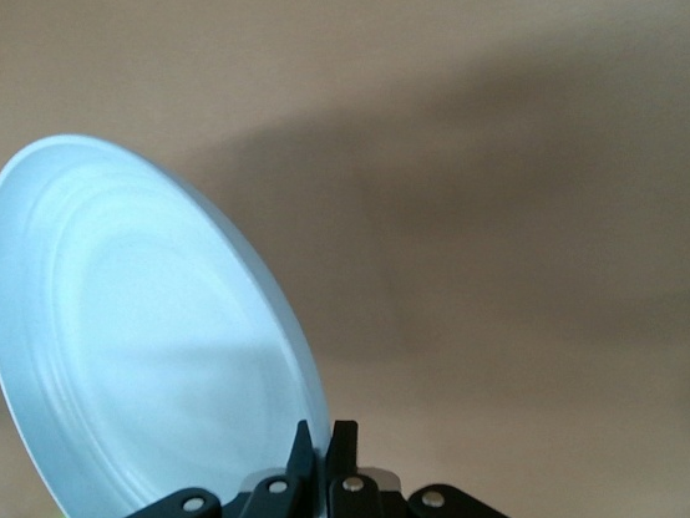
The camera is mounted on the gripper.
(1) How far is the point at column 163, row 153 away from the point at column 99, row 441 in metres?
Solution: 0.267 meters
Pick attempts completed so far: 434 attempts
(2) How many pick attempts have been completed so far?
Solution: 434 attempts
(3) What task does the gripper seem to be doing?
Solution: It seems to be gripping a plate by its rim, perhaps to move it.
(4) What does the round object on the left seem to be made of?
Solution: It seems to be made of smooth plastic.
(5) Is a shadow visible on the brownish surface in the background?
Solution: Yes, it is.
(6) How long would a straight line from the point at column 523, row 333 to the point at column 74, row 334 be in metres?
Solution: 0.290 meters
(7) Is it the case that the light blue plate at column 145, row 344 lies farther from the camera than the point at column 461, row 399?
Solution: no
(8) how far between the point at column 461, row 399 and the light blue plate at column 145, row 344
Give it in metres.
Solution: 0.281 meters
